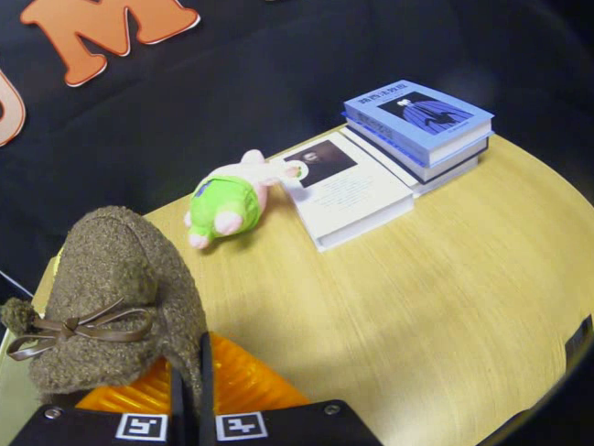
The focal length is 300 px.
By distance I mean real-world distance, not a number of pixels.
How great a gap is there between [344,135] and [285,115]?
191 mm

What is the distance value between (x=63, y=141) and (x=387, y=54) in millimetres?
894

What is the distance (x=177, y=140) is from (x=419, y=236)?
0.580 metres

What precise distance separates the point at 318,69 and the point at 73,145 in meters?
0.652

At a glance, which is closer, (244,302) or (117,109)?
(244,302)

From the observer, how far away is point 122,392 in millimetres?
80

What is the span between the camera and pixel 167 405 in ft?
0.262

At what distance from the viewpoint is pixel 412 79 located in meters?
0.728

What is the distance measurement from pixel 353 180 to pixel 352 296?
0.684 feet

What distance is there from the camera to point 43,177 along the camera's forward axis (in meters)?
0.583

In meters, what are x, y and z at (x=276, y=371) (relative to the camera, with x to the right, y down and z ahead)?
(-0.009, 0.192, 0.306)

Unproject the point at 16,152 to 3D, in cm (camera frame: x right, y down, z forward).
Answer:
(-71.8, -21.8, 50.9)

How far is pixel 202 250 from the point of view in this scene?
0.498 meters

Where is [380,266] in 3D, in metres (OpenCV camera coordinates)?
(0.113, 0.063, 0.385)

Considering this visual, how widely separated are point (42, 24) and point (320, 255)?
0.810 meters

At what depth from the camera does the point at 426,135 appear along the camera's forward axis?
39.4cm

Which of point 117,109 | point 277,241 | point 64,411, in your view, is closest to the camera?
point 64,411

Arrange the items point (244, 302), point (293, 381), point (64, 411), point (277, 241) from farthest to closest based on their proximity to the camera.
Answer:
point (277, 241) → point (244, 302) → point (293, 381) → point (64, 411)

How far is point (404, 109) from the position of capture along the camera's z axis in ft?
1.537

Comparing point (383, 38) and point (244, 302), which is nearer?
point (244, 302)

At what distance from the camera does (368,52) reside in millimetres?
649

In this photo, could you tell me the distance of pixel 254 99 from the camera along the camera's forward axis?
2.131ft

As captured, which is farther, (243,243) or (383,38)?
(383,38)
